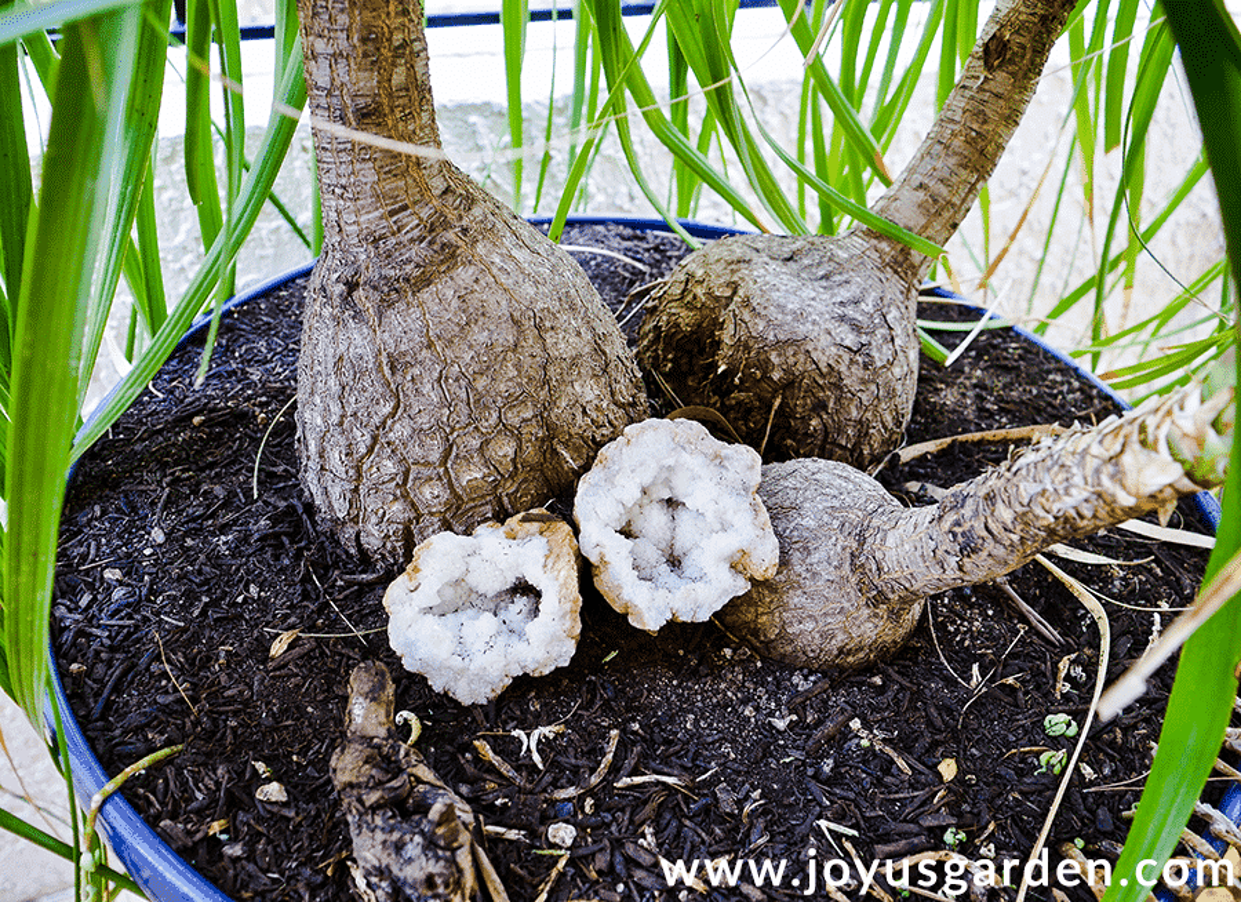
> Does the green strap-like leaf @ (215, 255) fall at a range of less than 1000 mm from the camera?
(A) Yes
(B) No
A
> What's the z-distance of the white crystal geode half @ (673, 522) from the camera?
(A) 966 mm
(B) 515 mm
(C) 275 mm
B
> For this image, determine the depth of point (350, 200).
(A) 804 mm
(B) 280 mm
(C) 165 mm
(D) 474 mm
D
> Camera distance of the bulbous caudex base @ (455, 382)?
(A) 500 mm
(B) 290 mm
A
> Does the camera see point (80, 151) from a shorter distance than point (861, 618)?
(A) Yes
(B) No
A
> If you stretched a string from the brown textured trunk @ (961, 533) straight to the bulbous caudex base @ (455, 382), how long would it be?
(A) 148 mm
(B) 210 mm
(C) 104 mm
B
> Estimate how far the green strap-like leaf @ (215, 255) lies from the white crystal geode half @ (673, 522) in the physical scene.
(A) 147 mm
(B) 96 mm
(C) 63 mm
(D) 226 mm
D
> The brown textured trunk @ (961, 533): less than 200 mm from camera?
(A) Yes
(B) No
B
